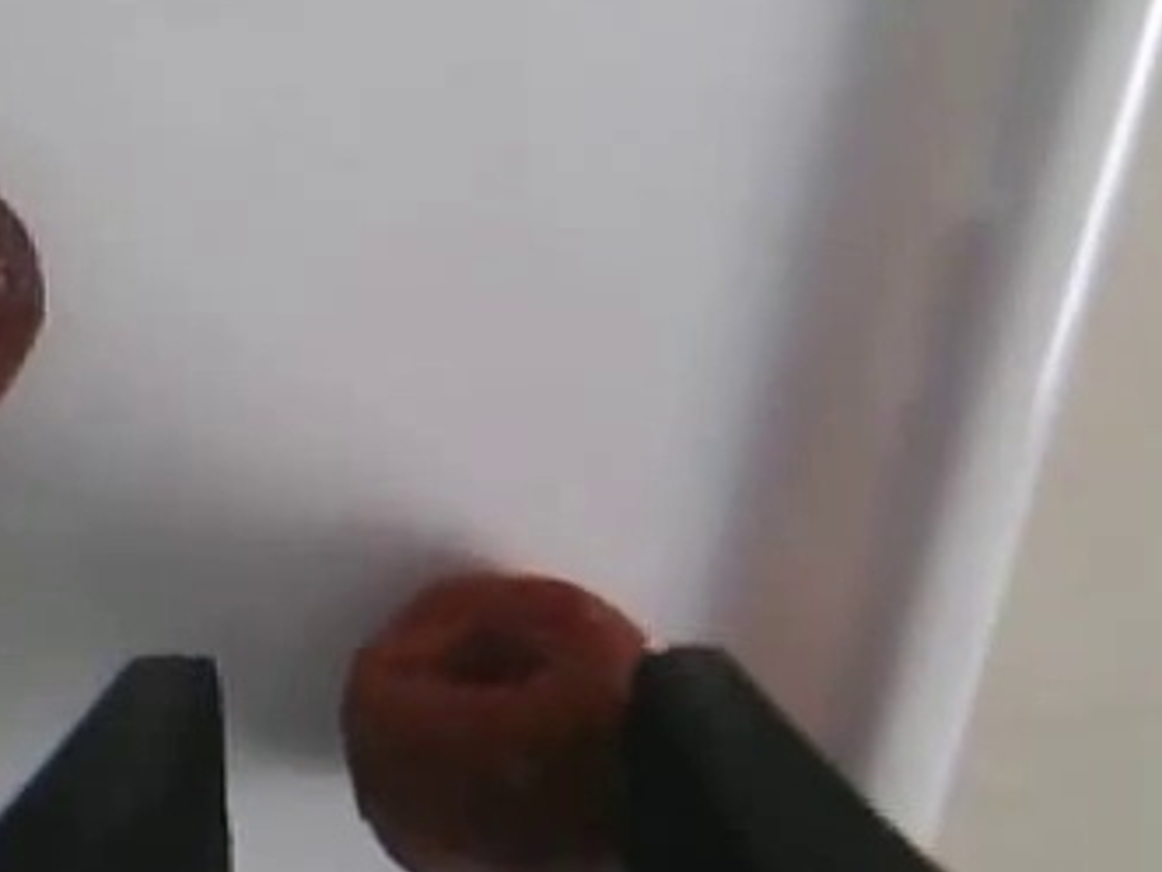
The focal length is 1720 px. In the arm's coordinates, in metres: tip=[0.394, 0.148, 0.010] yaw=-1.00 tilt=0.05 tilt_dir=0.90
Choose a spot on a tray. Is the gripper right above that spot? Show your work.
Tray: at (537, 1)
Going straight down, the gripper lands at: (433, 725)
Offset right in the picture: about 0.006 m
Offset up in the picture: about 0.051 m
Picture right, in the arm's axes = (cos(yaw), sin(yaw)) = (cos(-1.00), sin(-1.00)) = (0.540, -0.841)
Picture up, in the arm's axes = (-sin(yaw), cos(yaw)) = (0.841, 0.540)
Move = offset right * picture right + offset up * picture up = 0.006 * (0.540, -0.841) + 0.051 * (0.841, 0.540) = (0.046, 0.022) m
Target = tip + move = (0.394, 0.148) + (0.046, 0.022) = (0.440, 0.170) m
Distance to move = sqrt(0.046^2 + 0.022^2) = 0.051 m
Lined up (within 0.02 m)? 0.051 >= 0.02, so no
